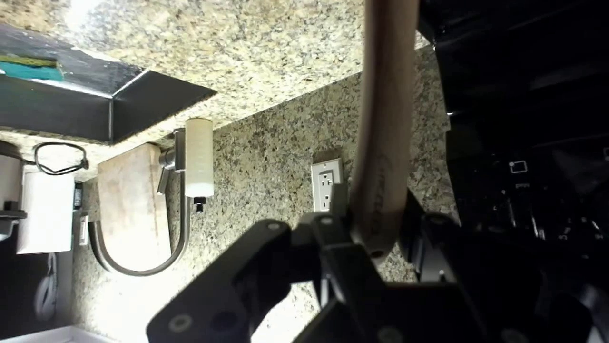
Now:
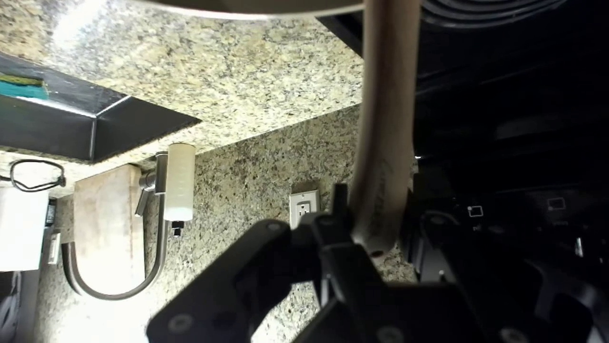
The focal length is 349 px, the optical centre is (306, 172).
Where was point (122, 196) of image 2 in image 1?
[144, 176]
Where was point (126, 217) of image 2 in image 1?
[149, 196]
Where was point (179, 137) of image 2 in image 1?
[195, 111]
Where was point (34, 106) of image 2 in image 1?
[50, 89]
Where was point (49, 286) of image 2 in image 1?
[82, 265]
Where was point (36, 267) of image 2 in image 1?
[68, 248]
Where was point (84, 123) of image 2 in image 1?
[101, 104]
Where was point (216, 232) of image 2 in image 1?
[238, 206]
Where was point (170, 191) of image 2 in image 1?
[190, 168]
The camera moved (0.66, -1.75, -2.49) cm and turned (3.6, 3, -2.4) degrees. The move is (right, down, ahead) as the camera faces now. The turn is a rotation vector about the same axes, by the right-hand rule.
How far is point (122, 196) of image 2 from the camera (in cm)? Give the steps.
Match in image 1: (144, 176)
Lens distortion: small
Without the rotation = (144, 176) rotated by (-3.6, -3, 2.4) degrees = (120, 191)
Disparity in y = 191 - 196 = -5 px, too small to triangulate
Estimated depth ~ 98.6 cm
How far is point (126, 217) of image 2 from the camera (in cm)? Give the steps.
Match in image 1: (149, 196)
Lens distortion: small
Without the rotation = (149, 196) rotated by (-3.6, -3, 2.4) degrees = (124, 212)
Disparity in y = 212 - 217 = -5 px, too small to triangulate
Estimated depth ~ 96.0 cm
